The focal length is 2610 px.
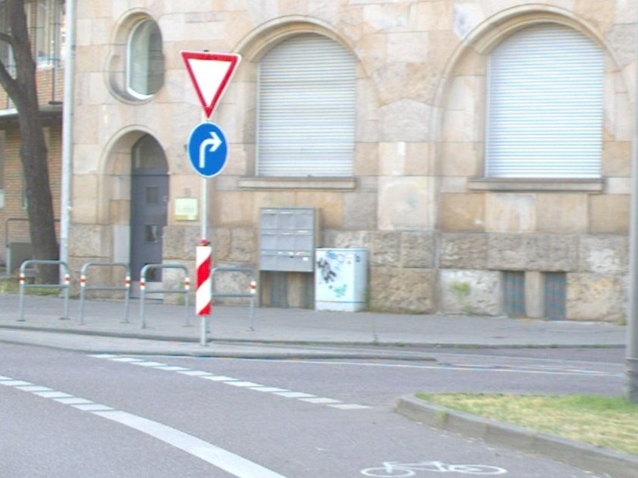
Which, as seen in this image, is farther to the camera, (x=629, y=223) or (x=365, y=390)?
(x=629, y=223)

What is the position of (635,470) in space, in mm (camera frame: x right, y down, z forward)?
(1788, 1299, 14726)

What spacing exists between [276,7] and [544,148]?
18.6 ft

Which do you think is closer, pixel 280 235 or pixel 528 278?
pixel 528 278

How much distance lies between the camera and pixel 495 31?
39.4m

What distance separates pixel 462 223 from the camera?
3993 centimetres

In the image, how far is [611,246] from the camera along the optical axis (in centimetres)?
3801

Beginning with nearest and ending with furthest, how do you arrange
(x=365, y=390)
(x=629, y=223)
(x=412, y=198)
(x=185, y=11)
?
(x=365, y=390)
(x=629, y=223)
(x=412, y=198)
(x=185, y=11)

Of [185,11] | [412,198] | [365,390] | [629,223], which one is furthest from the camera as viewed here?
[185,11]

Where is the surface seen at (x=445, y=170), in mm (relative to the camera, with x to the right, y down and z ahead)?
(1944, -1045, 39986)

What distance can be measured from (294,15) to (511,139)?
459 cm

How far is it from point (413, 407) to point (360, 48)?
21612 millimetres

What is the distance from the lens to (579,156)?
1528 inches

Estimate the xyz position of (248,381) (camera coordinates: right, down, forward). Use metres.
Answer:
(-0.64, 1.28, 23.55)

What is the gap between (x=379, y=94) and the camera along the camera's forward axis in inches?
1620

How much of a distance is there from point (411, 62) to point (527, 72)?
1.94 metres

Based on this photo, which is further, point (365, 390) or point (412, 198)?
point (412, 198)

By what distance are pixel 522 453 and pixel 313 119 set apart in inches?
1033

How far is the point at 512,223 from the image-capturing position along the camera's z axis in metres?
39.3

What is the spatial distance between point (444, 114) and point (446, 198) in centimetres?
127

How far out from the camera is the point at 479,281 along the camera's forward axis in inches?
1560

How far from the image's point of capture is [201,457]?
1649cm

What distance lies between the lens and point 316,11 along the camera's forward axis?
137 ft
